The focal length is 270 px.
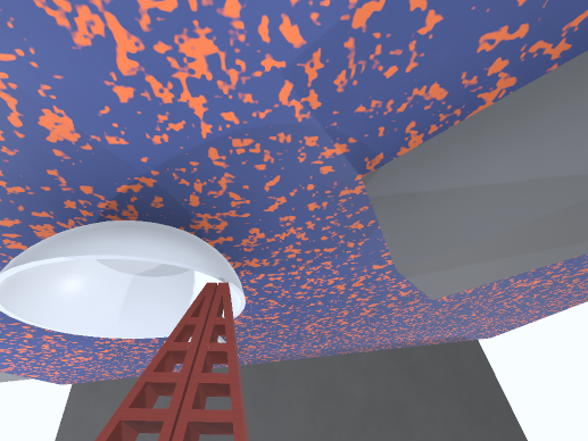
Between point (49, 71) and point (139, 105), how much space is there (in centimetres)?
2.7

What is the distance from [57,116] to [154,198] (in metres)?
0.051

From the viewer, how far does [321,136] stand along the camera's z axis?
12.4 cm

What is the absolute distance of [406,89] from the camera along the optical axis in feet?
0.363

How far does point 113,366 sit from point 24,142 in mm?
449

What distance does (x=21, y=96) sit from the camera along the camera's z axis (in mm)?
93

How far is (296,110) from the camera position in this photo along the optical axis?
4.41 inches

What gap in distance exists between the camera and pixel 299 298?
0.933 feet

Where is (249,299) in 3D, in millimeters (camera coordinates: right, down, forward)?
(-44, 78, 270)

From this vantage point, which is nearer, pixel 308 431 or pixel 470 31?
pixel 470 31

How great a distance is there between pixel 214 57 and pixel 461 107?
104 millimetres

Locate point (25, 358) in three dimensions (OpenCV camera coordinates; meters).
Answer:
(-0.338, 0.174, 0.337)

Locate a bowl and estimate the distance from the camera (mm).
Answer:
[112,283], 188 mm

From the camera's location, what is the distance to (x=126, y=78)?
9.4 centimetres

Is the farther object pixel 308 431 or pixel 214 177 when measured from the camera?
pixel 308 431

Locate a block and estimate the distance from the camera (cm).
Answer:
[528, 175], 10.2 cm

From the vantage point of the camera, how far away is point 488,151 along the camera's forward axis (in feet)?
0.375

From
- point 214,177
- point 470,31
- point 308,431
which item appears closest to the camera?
point 470,31

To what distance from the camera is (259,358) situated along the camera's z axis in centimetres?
51.2
